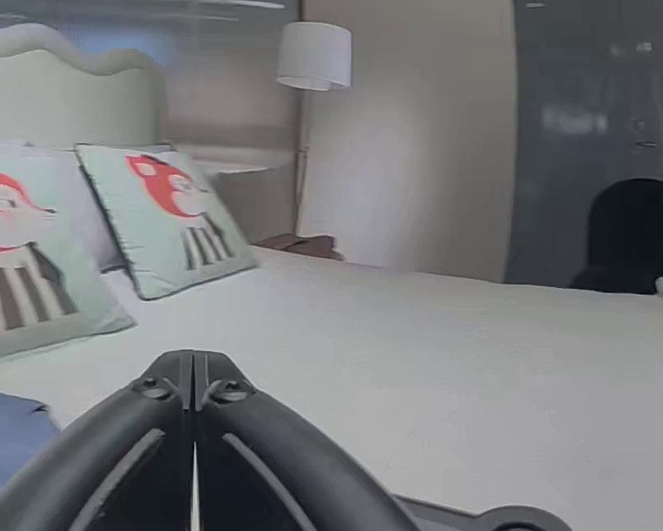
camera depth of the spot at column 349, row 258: 10 feet.
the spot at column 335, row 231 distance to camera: 10 feet.
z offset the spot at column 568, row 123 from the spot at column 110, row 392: 6 feet.
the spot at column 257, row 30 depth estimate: 7 feet.
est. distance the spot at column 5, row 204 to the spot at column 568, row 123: 9 feet.
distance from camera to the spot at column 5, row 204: 2 feet.
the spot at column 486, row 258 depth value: 9 feet.
